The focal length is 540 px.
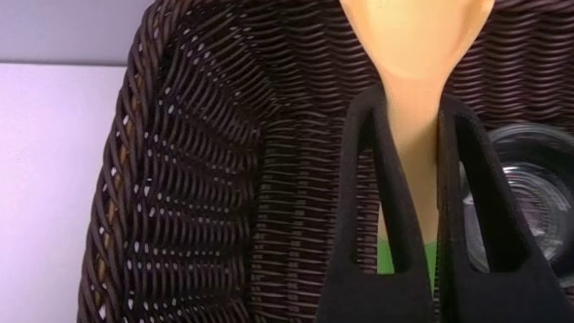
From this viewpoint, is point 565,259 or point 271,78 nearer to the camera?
point 565,259

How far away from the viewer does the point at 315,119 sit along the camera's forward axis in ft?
1.08

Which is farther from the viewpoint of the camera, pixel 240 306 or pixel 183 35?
pixel 240 306

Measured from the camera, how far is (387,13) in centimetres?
10.5

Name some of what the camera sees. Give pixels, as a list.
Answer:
- round clear glass cup (548,203)

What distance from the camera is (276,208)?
0.32 meters

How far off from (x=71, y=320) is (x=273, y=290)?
0.12 m

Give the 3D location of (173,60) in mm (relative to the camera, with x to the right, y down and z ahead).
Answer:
(-50, -47, 256)

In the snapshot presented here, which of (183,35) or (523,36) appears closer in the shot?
(523,36)

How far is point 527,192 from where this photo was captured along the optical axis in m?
0.26

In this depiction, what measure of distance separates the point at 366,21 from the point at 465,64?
6.88 inches

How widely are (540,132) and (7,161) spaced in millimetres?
331

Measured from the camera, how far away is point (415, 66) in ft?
0.36

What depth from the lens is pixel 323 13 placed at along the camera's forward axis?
9.88 inches

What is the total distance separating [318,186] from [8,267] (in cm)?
19.6

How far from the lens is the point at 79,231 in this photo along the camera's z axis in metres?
0.35

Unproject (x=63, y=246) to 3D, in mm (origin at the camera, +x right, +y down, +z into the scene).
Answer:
(-132, 50, 354)

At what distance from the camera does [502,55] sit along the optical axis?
25.1cm
